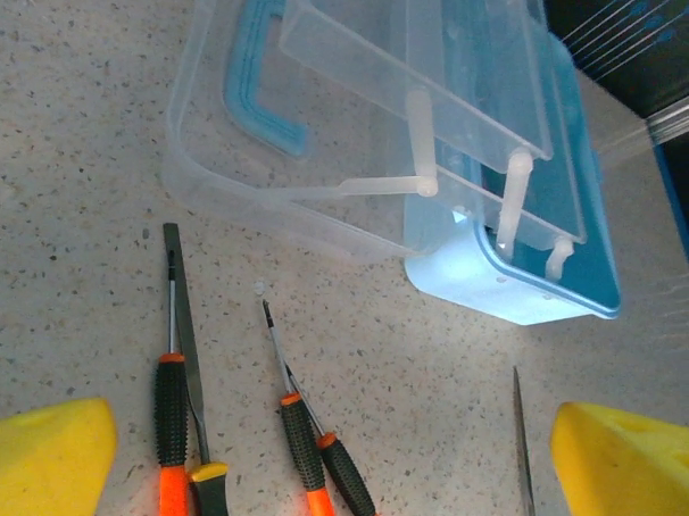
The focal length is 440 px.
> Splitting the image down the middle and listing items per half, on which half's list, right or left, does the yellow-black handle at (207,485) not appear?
right
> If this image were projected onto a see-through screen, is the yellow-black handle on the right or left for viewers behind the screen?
right
